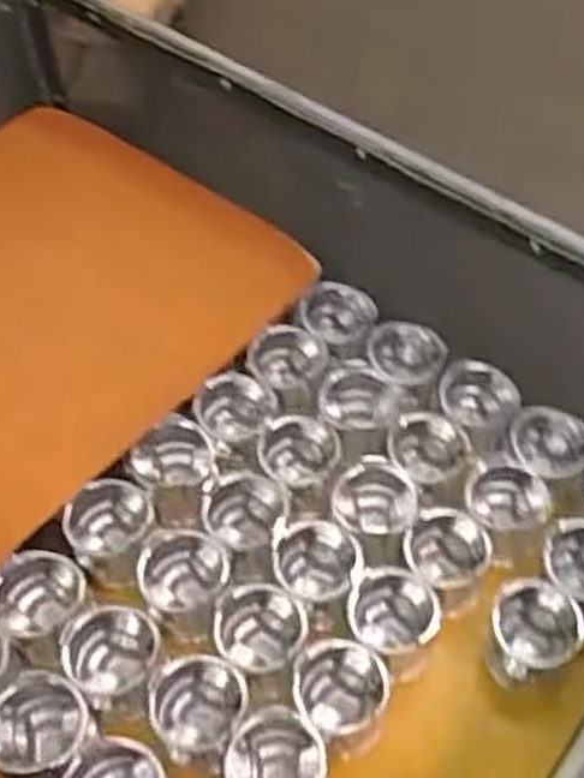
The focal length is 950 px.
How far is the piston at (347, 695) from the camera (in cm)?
91.0
